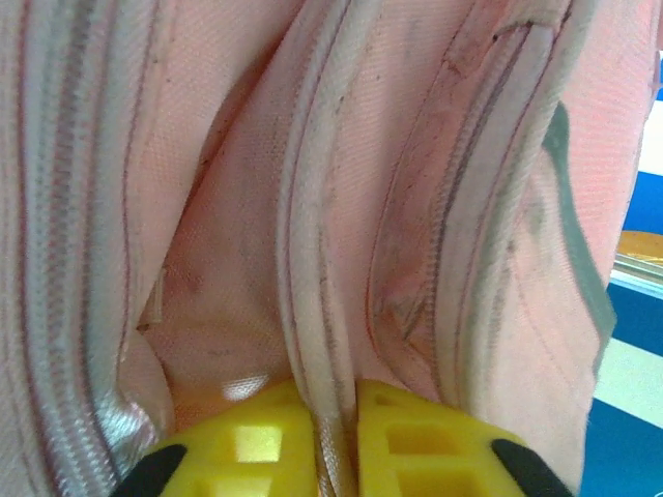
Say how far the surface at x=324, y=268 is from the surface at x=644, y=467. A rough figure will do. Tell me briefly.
Around 32 in, point to point.
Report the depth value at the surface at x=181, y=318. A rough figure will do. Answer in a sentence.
The surface at x=181, y=318 sits about 3 in away.
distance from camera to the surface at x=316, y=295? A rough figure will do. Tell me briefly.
3 in or so.
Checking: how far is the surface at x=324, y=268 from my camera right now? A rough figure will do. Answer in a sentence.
That's 3 in.
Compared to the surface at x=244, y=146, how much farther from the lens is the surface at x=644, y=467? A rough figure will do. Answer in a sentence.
It's 22 in farther away.
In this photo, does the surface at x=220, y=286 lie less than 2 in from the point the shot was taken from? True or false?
False.
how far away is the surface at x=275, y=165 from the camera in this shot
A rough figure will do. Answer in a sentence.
I'd say 3 in.
